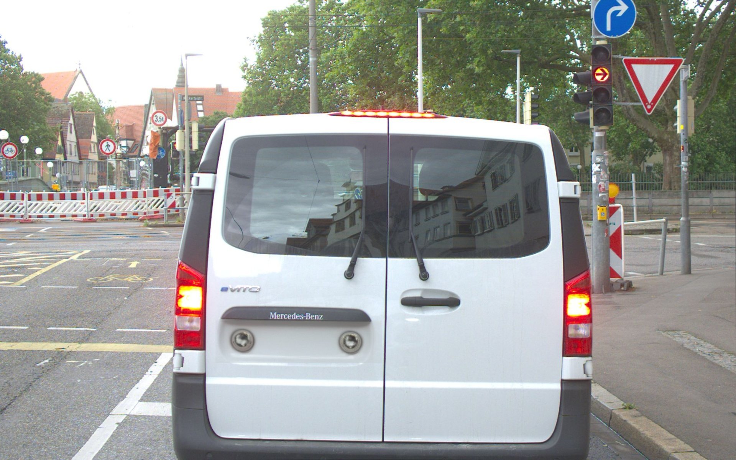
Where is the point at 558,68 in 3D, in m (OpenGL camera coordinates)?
(7.28, 5.90, -49.52)

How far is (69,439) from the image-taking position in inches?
318

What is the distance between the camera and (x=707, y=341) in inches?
506

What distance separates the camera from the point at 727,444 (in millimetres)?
7688

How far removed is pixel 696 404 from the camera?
8977 mm

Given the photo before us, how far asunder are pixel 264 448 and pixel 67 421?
3.57m

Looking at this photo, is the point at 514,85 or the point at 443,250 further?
the point at 514,85

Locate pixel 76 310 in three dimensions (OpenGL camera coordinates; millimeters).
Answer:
(-3334, -974, -15130)

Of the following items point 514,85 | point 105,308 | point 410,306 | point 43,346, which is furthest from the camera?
point 514,85

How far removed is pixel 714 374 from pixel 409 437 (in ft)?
18.7

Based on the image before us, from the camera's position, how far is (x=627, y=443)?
27.2ft

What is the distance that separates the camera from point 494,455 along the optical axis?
216 inches

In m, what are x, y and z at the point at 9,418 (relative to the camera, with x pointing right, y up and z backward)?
(-2.36, -1.27, -8.72)

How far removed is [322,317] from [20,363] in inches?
249

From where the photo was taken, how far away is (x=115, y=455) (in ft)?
24.9

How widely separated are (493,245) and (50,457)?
332cm

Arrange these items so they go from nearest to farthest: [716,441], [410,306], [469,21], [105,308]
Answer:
[410,306] → [716,441] → [105,308] → [469,21]

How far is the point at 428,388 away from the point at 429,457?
0.28 meters

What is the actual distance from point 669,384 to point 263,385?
17.0ft

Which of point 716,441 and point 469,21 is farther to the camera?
point 469,21

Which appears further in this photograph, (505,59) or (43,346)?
(505,59)

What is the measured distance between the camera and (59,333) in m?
13.1

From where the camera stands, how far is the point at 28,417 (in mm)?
8749
